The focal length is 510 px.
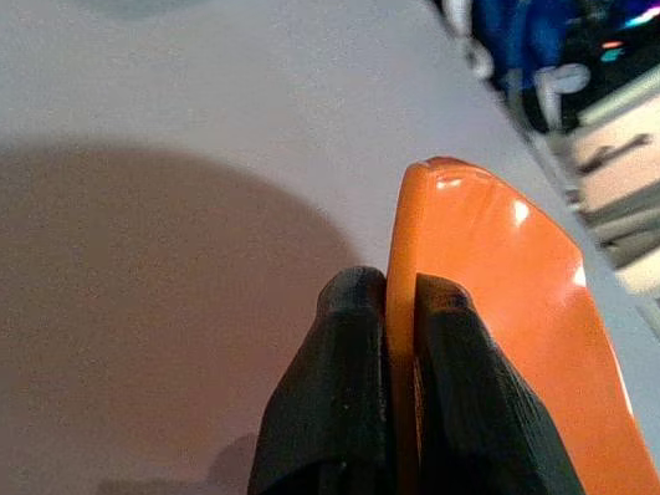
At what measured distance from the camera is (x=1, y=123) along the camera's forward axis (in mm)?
137

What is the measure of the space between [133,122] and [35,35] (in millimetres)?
37

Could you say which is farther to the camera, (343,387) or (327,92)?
(327,92)

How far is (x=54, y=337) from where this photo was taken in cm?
12.0

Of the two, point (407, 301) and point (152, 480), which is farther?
point (152, 480)

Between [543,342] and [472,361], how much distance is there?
0.150 m

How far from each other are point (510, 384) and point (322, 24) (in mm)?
277

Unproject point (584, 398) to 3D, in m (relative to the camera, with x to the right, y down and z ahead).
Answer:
(0.103, 0.061, 0.201)

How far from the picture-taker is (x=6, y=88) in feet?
0.470

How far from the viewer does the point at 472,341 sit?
0.232 ft

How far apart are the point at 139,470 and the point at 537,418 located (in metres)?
0.092

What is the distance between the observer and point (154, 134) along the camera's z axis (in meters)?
0.172

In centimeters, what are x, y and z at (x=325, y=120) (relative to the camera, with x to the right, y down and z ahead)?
(-0.2, -6.3, 25.0)

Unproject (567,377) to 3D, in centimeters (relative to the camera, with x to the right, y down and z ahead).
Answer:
(9.6, 5.3, 20.1)

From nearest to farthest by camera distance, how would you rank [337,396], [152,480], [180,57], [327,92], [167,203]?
[337,396], [152,480], [167,203], [180,57], [327,92]

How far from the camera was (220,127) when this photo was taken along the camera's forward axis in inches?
7.72

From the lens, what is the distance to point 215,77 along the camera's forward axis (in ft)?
0.681

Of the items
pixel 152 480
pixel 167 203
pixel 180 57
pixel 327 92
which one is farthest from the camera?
pixel 327 92

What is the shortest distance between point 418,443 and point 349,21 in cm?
31.2

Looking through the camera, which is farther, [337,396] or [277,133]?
[277,133]

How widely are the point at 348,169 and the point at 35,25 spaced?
0.134 metres

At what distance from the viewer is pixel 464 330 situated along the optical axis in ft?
0.239

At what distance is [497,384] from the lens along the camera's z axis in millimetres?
65
